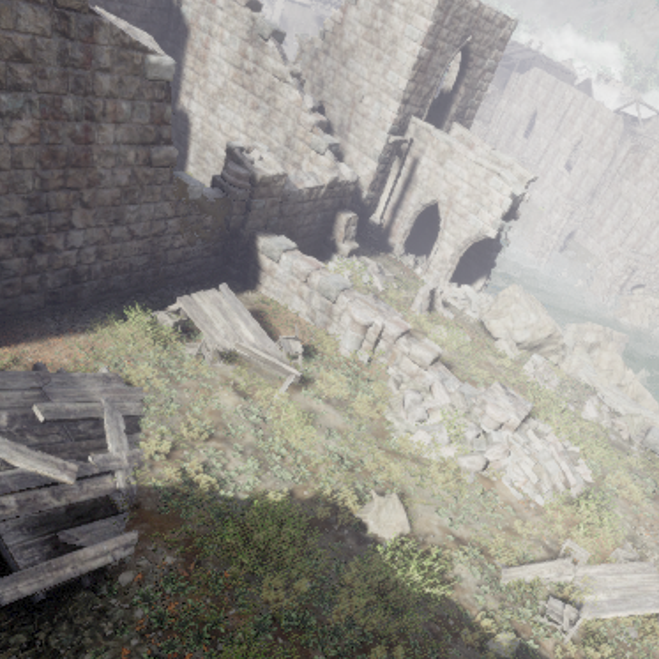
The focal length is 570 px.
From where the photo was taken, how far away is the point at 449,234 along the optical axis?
987 inches

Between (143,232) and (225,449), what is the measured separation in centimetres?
661

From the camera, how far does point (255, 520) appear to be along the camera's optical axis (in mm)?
10348

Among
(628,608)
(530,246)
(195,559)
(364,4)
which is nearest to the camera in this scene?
(195,559)

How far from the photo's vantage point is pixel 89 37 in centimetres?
1214

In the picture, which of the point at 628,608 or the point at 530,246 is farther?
the point at 530,246

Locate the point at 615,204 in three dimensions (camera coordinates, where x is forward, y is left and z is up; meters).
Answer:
(47.18, -23.97, 10.16)

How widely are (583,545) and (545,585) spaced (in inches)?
66.3

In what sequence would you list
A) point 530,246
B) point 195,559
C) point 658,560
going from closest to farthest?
point 195,559 → point 658,560 → point 530,246

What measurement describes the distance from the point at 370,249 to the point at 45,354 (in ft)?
51.0

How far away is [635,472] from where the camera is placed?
15.5 meters

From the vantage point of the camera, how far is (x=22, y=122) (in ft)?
39.1

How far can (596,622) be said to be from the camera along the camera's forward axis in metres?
9.98

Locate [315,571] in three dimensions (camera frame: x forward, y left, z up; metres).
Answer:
(9.60, 0.25, -4.34)

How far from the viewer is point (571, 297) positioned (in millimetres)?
40043

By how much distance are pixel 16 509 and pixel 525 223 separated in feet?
168

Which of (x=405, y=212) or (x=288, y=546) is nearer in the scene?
(x=288, y=546)

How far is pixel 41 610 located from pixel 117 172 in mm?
9623

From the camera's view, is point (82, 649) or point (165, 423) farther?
point (165, 423)

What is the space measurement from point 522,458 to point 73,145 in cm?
1237

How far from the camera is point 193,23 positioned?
24.1m

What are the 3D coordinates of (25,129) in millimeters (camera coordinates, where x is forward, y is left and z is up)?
(12044, 5602, 3572)

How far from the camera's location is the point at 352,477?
39.5ft
